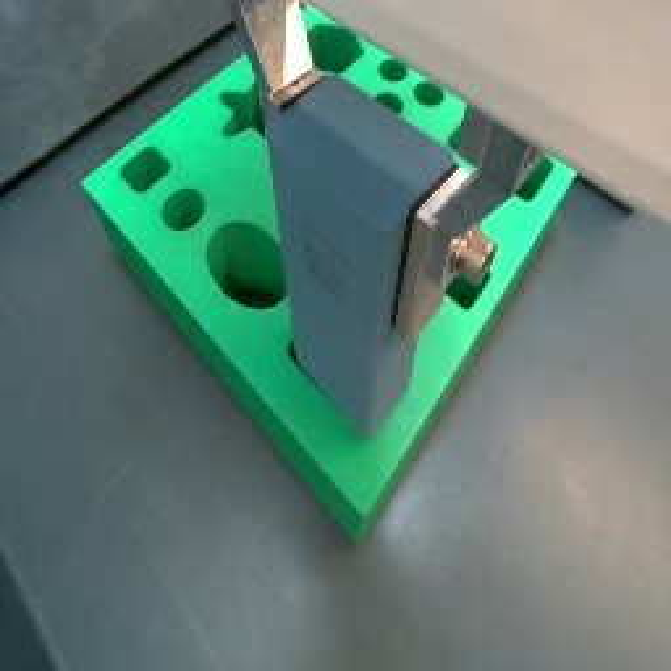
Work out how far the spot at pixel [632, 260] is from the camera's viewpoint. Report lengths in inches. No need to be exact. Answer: 12 inches
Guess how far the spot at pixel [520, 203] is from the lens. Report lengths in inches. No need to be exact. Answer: 10 inches
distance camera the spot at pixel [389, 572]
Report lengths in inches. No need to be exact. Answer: 8 inches
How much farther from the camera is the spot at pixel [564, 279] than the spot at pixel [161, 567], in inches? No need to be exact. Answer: 3 inches
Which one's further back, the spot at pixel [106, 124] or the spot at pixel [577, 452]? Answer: The spot at pixel [106, 124]
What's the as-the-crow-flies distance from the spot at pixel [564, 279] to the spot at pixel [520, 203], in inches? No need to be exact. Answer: 3 inches
